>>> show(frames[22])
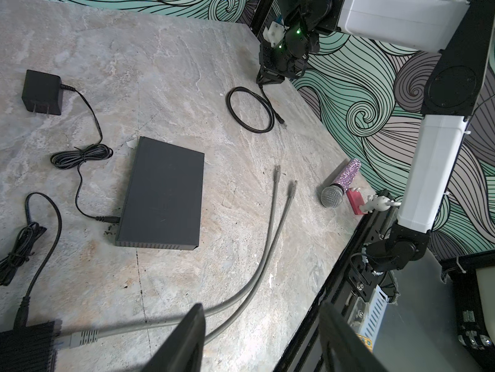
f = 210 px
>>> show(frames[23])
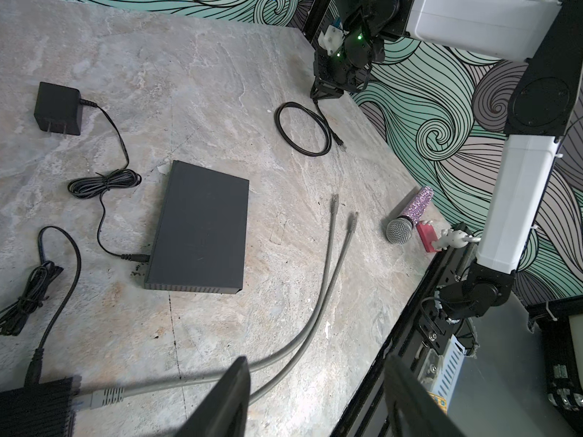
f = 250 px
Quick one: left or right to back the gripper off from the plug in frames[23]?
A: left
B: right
B
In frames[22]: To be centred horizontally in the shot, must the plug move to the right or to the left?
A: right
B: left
A
